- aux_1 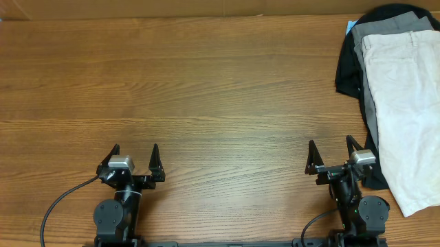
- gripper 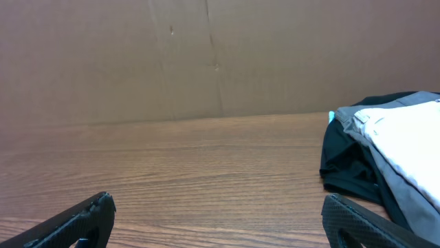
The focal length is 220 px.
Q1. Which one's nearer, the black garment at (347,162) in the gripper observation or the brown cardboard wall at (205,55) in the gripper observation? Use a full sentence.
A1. Of the brown cardboard wall at (205,55) in the gripper observation and the black garment at (347,162) in the gripper observation, the one nearer the lens is the black garment.

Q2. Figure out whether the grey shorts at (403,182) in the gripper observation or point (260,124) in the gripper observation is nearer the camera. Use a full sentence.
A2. The nearer to the camera, of point (260,124) in the gripper observation and the grey shorts at (403,182) in the gripper observation, is the grey shorts at (403,182) in the gripper observation.

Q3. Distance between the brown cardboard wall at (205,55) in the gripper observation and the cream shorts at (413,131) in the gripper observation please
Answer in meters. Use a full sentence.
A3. The real-world distance between the brown cardboard wall at (205,55) in the gripper observation and the cream shorts at (413,131) in the gripper observation is approximately 0.460 m.

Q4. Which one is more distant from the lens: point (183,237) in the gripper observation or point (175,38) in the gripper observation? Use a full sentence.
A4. Between point (183,237) in the gripper observation and point (175,38) in the gripper observation, the greater distance from the camera belongs to point (175,38) in the gripper observation.

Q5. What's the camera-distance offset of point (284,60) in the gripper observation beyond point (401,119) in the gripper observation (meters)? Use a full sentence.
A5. Point (284,60) in the gripper observation sits deeper in the scene than point (401,119) in the gripper observation, by 0.205 m.

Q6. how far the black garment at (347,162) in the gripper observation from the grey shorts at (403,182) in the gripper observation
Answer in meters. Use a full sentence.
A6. The distance of the black garment at (347,162) in the gripper observation from the grey shorts at (403,182) in the gripper observation is about 0.084 m.

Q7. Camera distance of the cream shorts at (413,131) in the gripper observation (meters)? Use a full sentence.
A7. The cream shorts at (413,131) in the gripper observation lies at roughly 0.338 m from the camera.

